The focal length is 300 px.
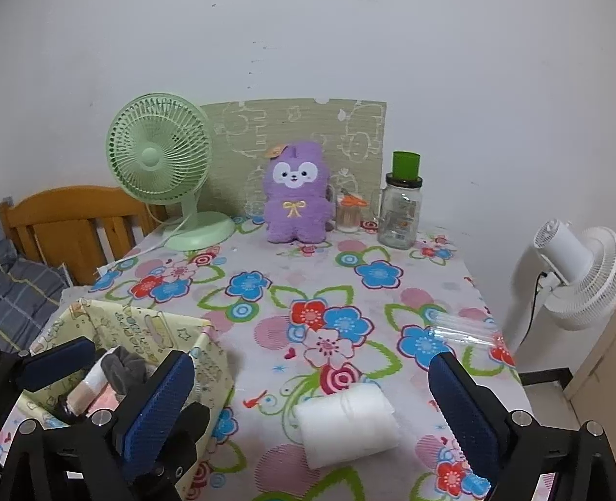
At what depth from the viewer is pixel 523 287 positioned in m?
0.738

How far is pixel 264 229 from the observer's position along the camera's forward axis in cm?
66.0

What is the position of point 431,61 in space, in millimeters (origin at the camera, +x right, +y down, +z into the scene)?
(264, -414, 515)

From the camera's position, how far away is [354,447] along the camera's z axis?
0.220 metres

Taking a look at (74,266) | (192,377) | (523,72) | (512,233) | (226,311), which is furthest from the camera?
(74,266)

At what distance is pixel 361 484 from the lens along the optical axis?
0.200 m

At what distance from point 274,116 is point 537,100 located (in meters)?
0.641

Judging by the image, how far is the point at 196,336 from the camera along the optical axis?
262 mm

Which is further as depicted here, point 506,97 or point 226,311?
point 506,97

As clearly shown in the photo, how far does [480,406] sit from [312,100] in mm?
646

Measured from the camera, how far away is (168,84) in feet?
1.933

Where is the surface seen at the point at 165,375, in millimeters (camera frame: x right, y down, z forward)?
(-49, 42, 87)

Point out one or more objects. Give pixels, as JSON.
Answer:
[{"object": "glass jar", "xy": [400, 215]}]

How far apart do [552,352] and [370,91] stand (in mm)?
1201

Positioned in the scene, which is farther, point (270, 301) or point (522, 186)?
point (522, 186)

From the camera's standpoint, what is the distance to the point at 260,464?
22.0 cm

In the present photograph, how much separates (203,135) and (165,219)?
0.369m

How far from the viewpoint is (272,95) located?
1.958ft
